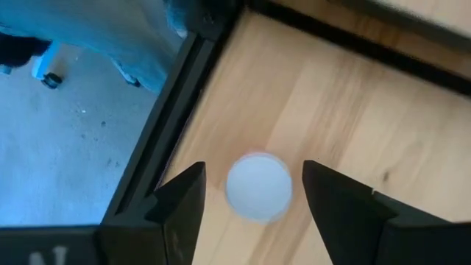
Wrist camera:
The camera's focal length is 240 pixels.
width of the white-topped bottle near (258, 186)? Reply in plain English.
Just about 0.026 m.
